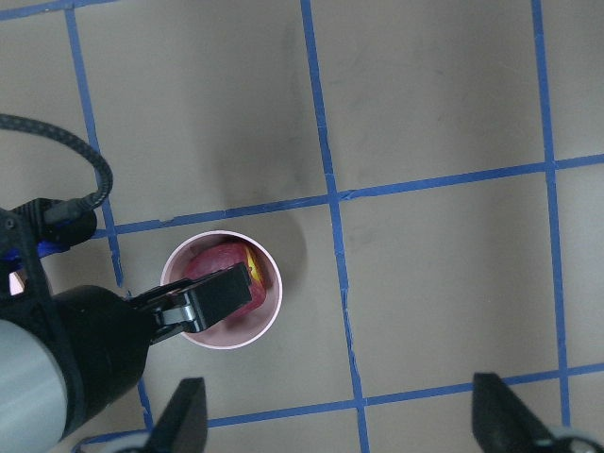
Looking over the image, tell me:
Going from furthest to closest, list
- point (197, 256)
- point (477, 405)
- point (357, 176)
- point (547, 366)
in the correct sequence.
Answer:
1. point (547, 366)
2. point (357, 176)
3. point (197, 256)
4. point (477, 405)

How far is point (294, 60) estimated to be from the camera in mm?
449

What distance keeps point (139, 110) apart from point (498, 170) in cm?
38.3

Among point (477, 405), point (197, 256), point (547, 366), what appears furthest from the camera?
point (547, 366)

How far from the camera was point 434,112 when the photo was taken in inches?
18.03

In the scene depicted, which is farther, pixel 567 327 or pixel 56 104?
pixel 567 327

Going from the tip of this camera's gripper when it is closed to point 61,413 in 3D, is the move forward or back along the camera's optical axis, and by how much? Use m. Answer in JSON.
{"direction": "forward", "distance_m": 0.050}

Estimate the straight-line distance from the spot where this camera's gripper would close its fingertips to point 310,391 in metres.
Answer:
0.361

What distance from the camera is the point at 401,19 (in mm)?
445

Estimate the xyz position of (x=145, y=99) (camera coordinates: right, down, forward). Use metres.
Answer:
(-0.163, -0.133, 0.453)

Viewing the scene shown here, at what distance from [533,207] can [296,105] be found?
27.7 cm

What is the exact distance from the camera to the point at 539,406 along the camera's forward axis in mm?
504

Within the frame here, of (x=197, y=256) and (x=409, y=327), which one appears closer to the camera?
(x=197, y=256)

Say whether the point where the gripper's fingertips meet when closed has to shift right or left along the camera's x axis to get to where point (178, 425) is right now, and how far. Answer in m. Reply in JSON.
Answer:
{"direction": "left", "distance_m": 0.045}

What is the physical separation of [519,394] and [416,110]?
13.44 inches

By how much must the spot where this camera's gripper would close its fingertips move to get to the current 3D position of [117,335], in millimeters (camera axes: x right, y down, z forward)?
(-117, 3, 86)

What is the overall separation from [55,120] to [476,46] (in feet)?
1.450

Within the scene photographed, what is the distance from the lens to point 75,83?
1.477ft

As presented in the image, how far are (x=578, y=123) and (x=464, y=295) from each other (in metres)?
0.218

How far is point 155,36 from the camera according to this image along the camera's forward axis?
0.445 m

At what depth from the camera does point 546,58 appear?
45.1 cm

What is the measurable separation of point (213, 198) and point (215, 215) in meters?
0.018

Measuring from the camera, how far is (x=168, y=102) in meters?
0.454

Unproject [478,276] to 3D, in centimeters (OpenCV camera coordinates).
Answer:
(19.2, 5.4, 48.2)

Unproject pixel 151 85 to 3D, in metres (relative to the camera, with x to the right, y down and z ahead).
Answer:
(-0.156, -0.147, 0.451)

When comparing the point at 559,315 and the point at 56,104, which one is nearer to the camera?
the point at 56,104

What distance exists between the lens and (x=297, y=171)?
18.29 inches
